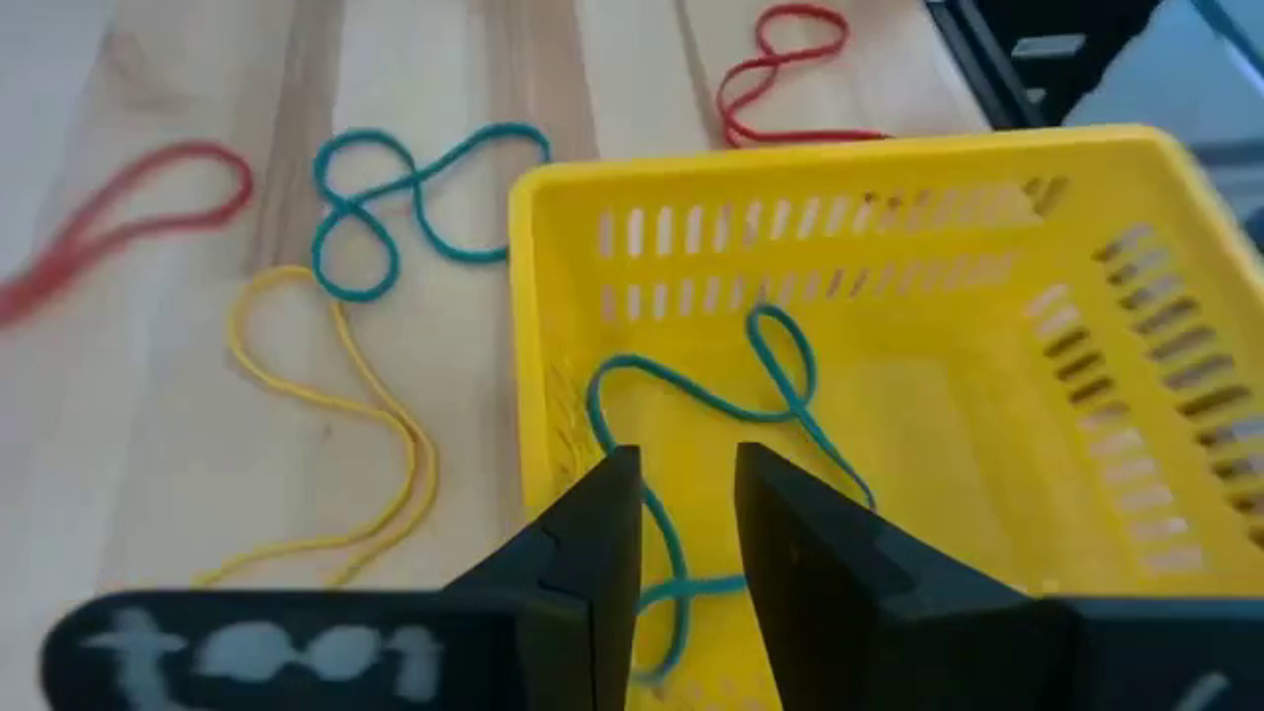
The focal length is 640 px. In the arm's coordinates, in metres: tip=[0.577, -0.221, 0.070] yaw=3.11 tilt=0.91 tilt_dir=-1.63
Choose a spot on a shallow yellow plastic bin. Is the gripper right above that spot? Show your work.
Shallow yellow plastic bin: pixel (1012, 275)
Spot straight below the gripper: (671, 559)
Error right in the picture: about 0.094 m
Error up in the picture: about 0.071 m
Picture right, in the arm's axes = (cos(yaw), sin(yaw)) = (cos(3.11), sin(3.11)) = (-1.000, 0.032)
Picture up, in the arm's axes = (-sin(yaw), cos(yaw)) = (-0.032, -1.000)
Move = error right * picture right + error up * picture up = 0.094 * (-1.000, 0.032) + 0.071 * (-0.032, -1.000) = (-0.096, -0.068) m
Goal = tip + move = (0.577, -0.221) + (-0.096, -0.068) = (0.481, -0.289) m
Length of the move = sqrt((-0.096)^2 + (-0.068)^2) = 0.118 m
Lined up (within 0.02 m)? 0.118 >= 0.02, so no
